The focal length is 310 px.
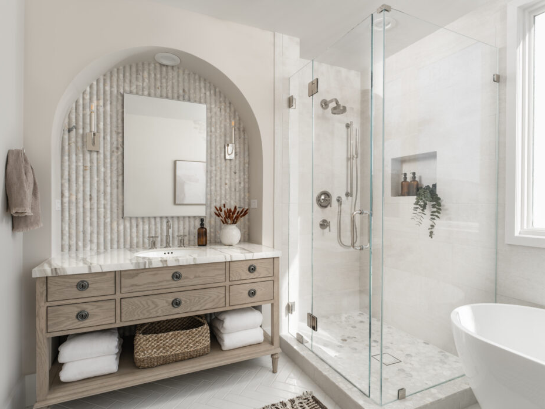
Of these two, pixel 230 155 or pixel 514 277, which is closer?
pixel 514 277

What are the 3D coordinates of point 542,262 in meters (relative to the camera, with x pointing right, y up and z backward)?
(1.66, -0.35, -1.89)

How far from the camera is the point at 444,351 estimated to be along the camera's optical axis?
195cm

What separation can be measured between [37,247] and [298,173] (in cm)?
186

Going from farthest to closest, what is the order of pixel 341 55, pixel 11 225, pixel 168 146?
pixel 168 146, pixel 341 55, pixel 11 225

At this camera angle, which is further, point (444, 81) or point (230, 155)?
point (230, 155)

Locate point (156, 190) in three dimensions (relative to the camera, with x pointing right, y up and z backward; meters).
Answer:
(-0.92, 0.11, -2.43)

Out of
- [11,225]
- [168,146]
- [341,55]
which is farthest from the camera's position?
[168,146]

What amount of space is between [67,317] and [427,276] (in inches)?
83.3

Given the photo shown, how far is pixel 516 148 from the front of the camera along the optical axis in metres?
2.03

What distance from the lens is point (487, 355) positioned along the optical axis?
4.48 ft

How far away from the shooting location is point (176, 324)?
228 centimetres

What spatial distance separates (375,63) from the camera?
5.41ft

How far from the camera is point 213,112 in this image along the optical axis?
8.61 feet

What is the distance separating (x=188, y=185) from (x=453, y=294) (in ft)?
6.85

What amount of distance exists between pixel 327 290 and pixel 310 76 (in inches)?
63.2

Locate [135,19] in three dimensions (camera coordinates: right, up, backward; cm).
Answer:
(-94, 127, -213)

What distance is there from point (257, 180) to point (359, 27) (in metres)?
1.33

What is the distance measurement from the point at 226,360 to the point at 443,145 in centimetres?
198

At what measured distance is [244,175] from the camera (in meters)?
2.75

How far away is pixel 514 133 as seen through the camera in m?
2.03

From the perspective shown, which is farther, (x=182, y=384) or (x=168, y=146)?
(x=168, y=146)

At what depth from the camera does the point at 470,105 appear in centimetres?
205
